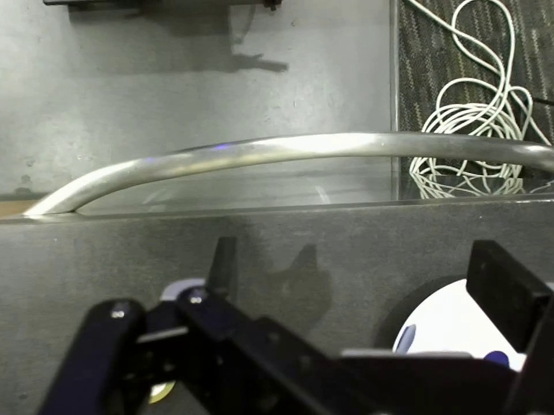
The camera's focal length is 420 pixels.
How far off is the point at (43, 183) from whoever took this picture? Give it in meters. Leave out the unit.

1.100

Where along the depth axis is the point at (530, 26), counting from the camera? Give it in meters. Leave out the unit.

1.197

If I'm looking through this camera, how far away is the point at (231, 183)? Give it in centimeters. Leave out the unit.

111.9

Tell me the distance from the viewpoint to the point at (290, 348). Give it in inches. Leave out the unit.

3.4

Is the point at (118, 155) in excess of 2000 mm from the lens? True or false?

False.

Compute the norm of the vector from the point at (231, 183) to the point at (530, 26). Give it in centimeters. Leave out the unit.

95.4

